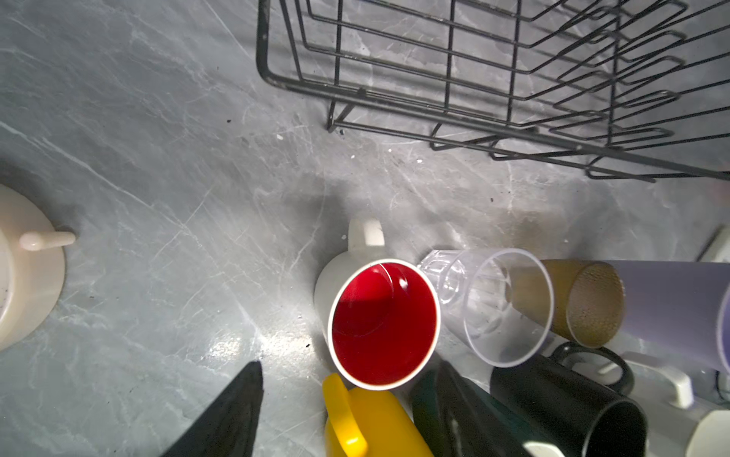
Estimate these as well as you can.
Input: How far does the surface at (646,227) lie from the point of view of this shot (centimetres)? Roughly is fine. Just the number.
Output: 35
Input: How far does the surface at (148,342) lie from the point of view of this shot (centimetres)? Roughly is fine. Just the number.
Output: 21
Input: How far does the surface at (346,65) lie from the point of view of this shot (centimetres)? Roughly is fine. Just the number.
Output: 24
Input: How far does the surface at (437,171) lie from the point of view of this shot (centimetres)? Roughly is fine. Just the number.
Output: 27
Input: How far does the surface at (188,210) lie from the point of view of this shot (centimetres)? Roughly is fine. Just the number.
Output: 22
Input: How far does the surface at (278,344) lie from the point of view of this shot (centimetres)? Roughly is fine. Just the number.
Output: 24
